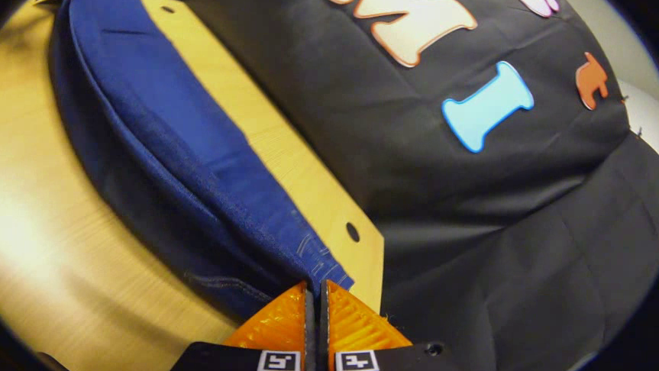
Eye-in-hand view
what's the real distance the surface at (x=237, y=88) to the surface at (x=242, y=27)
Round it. Approximately 21 centimetres.
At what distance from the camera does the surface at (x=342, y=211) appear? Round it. That's 59 centimetres.
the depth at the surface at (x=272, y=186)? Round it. It's about 40 centimetres away.
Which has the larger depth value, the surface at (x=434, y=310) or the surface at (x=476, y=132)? My answer is the surface at (x=434, y=310).
